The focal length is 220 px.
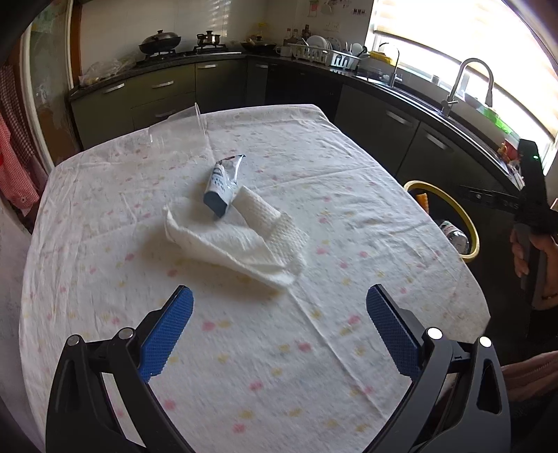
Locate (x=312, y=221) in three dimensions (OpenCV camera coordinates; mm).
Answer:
(40, -11, 237)

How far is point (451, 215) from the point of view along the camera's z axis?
16.44 inches

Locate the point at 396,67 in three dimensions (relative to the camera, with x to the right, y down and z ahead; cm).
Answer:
(68.6, -93.6, 81.4)

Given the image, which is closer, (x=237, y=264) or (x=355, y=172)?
(x=237, y=264)

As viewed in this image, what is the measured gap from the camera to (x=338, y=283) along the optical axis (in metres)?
0.19

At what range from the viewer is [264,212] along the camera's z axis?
0.687 feet

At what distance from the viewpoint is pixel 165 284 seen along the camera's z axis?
168 millimetres

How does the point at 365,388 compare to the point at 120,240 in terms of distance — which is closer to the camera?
the point at 365,388

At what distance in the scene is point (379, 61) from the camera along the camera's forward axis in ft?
3.09

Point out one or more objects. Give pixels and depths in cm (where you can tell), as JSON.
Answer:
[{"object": "clear glass", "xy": [178, 127]}, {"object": "squeezed tube", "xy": [223, 184], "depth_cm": 21.2}, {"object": "table", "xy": [348, 366], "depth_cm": 14.0}, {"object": "crumpled white paper towel", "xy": [240, 244], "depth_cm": 18.1}]

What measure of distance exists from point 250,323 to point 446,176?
2.708ft

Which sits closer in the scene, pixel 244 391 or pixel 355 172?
pixel 244 391

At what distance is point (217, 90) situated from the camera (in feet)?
4.08

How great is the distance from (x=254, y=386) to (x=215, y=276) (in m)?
0.10

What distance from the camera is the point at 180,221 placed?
0.20 metres

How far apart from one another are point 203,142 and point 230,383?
0.34 meters

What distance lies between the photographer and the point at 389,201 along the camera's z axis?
28.2 centimetres

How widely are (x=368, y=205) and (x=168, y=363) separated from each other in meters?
0.28
